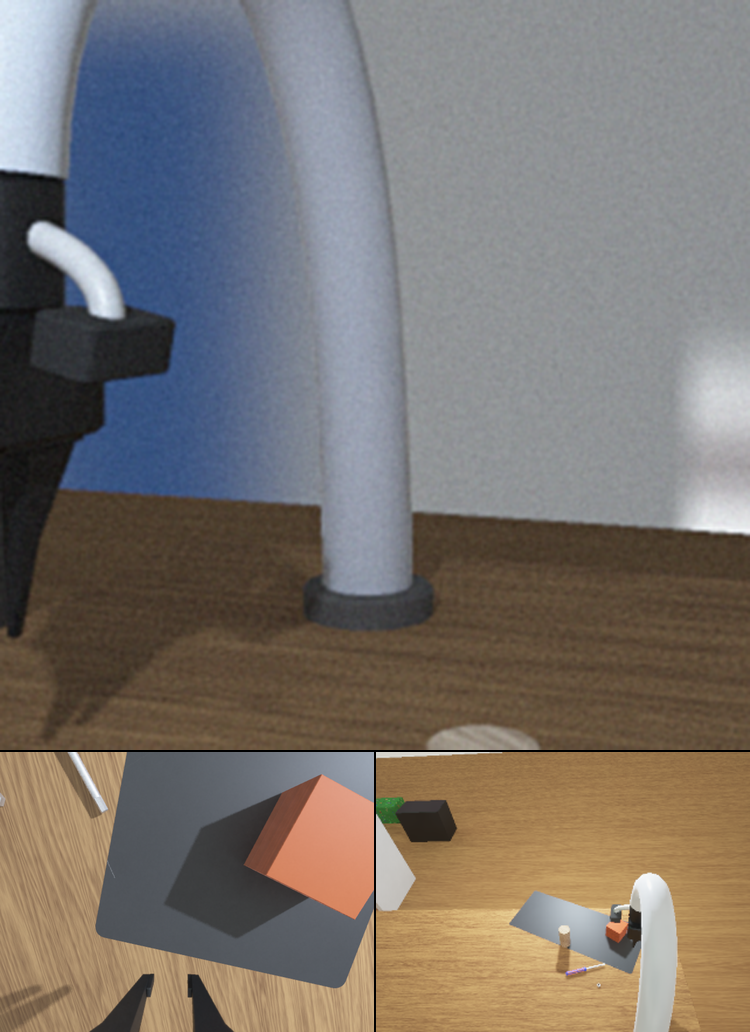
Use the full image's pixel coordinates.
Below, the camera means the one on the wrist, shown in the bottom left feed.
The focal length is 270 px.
Operator: What is the lateral distance, with direction, from the gripper tips to the block at (320, 844)? Answer in mm.
Robot: 79mm right.
Operator: How far should the end effector advance along its axis to be level with the block at (320, 844)? Answer in mm.
Robot: Roughly 24mm.
Operator: In camera terms, does the TCP go up or down to point at the block at (320, 844)?
Robot: Up.
